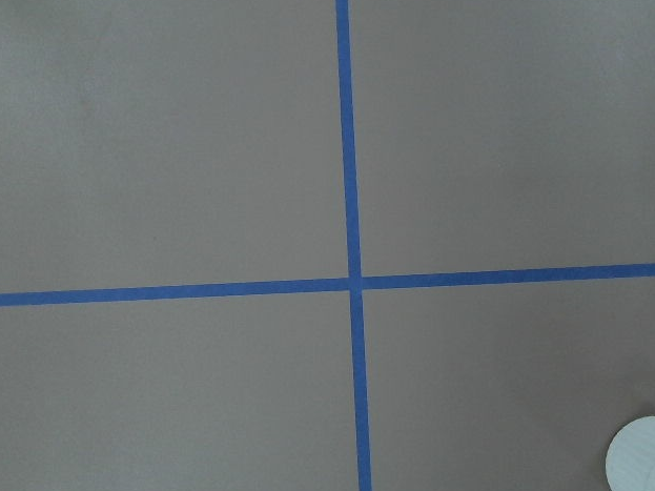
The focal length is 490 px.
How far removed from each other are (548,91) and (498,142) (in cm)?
5.6

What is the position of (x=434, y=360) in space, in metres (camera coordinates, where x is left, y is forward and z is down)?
(-0.083, 0.378, 0.089)

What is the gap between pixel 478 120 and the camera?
386 mm

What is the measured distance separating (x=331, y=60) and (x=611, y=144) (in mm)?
229

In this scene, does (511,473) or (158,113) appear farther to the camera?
(158,113)

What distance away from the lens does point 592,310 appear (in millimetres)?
374

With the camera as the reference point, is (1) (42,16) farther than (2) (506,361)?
Yes

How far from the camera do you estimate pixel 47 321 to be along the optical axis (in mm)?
395

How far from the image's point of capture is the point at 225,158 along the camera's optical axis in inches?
15.51

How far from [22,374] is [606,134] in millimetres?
501

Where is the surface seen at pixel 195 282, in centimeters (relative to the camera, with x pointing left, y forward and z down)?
(10.6, 39.1, 2.9)

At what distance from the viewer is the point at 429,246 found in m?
0.38

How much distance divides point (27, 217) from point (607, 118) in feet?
1.54

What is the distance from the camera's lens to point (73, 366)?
1.285 feet

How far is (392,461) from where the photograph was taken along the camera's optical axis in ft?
1.23

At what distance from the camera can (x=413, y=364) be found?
1.244 feet

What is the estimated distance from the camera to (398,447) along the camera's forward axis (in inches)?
14.82

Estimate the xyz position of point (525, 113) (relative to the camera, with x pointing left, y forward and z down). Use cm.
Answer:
(-15.5, 38.4, -10.4)

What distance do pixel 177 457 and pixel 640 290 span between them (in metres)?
0.38

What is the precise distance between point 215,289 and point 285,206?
0.09m
